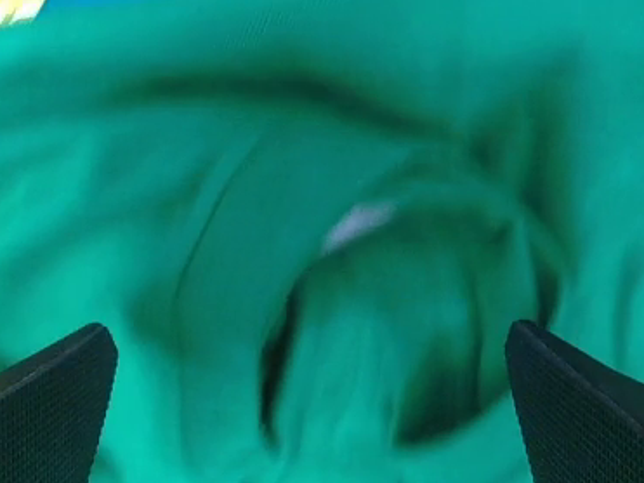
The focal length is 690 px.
> Relative to the camera, is the plain green t-shirt located at column 348, row 263 farther off than pixel column 552, row 430?
Yes
> At what distance from the camera does pixel column 509, row 158 appear? (Unit: mm) Answer in a sentence.
The camera is separated from pixel column 509, row 158 by 133 mm.
> Tell me how far into the scene pixel column 538, row 357 sits, measured from the camera. (Unit: mm) Answer in a sentence.
Looking through the camera, pixel column 538, row 357 is about 127 mm away.
> So how far away from us is pixel column 401, row 228 in this picture? (Unit: mm) Answer in a sentence.
Pixel column 401, row 228 sits 141 mm from the camera.
> what is distance of pixel column 158, row 322 to the camera
(Unit: mm) Answer in a sentence.
The camera's distance to pixel column 158, row 322 comes out to 145 mm.
